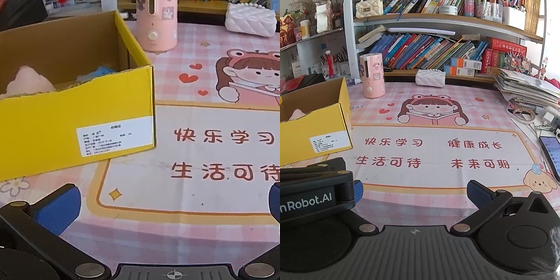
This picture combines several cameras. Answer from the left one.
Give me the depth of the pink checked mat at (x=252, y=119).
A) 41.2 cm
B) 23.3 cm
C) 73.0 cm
A
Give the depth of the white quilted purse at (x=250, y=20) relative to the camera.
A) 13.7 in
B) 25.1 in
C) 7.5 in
B
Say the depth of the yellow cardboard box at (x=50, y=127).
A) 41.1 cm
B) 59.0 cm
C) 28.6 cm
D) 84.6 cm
C
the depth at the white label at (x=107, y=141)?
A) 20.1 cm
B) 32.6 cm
B
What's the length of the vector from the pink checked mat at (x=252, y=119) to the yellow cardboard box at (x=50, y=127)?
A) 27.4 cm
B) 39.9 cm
A
